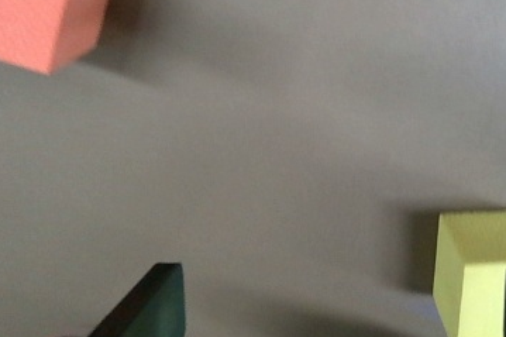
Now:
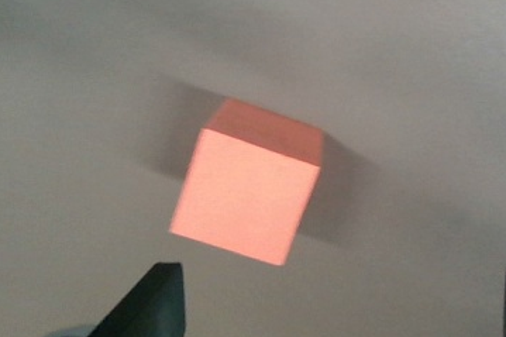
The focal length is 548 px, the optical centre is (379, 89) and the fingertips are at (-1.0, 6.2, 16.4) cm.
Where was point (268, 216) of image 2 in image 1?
[26, 9]
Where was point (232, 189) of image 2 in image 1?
out of view
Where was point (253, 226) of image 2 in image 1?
[9, 22]
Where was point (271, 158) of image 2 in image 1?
out of view
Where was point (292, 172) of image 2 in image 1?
out of view
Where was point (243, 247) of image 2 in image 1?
out of view
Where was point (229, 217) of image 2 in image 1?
out of view
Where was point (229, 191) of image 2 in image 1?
out of view
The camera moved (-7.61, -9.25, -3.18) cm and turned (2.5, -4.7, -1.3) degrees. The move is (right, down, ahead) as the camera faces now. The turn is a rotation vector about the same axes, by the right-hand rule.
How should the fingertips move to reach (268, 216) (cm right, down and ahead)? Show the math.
Match in image 1: (26, 9)
Lens distortion: small
Corrected for the turn = (26, 9) rotated by (-2.5, 4.7, 1.3) degrees = (90, 29)
Disparity in y = 29 − 216 = -187 px
Pixels from centre = 29 − 89 = -60 px
Depth = (focal length × move down − pixels from centre × move ahead) / disparity = (548 × (-9.25) − (-60) × (-3.18)) / (-187) = (-5069 − 190.8) / (-187) = -5259.8 / (-187) = 28.1 cm
Right of the camera = (x − centre x) × depth / focal length = (268 − 379) × 28.1 / 548 = -5.7 cm
Down from the camera = (y − centre y) × depth / focal length = (216 − 89) × 28.1 / 548 = 6.5 cm
Offset = (right, down, depth) − fingertips = (-5.7, 6.5, 28.1) − (-1.0, 6.2, 16.4) = (-4.7, 0.3, 11.7) cm
If I closed now, would that point be between the fingertips? no
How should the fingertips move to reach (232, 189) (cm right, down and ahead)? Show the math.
Match in image 1: out of view, so can't triangulate
Depth by eye ≈ 27.5 cm
Right of the camera = (x − centre x) × depth / focal length = (232 − 379) × 27.5 / 548 = -7.4 cm
Down from the camera = (y − centre y) × depth / focal length = (189 − 89) × 27.5 / 548 = 5.0 cm
Offset = (right, down, depth) − fingertips = (-7.4, 5.0, 27.5) − (-1.0, 6.2, 16.4) = (-6.4, -1.2, 11.1) cm
If I closed now, would that point be between the fingertips? no
